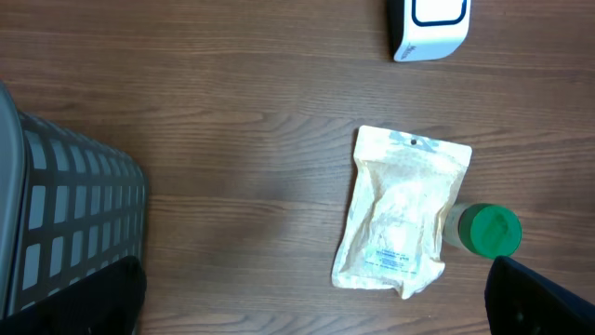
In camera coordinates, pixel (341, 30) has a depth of 44.4 cm.
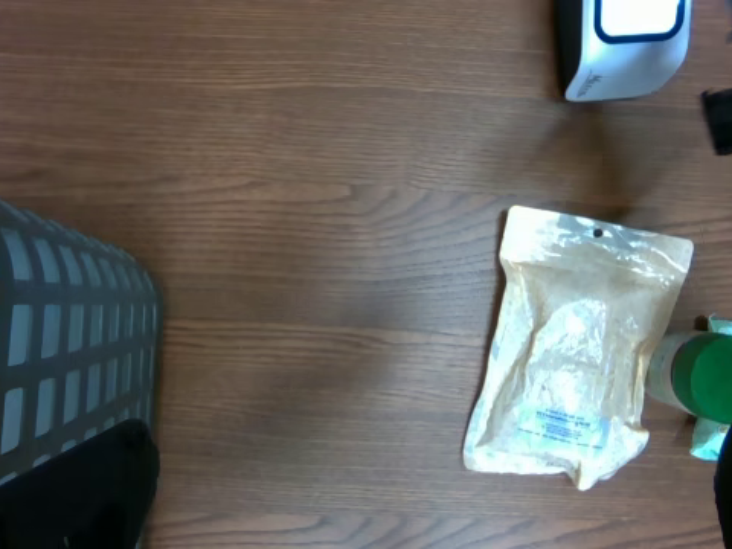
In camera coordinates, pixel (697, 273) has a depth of 42.4 cm.
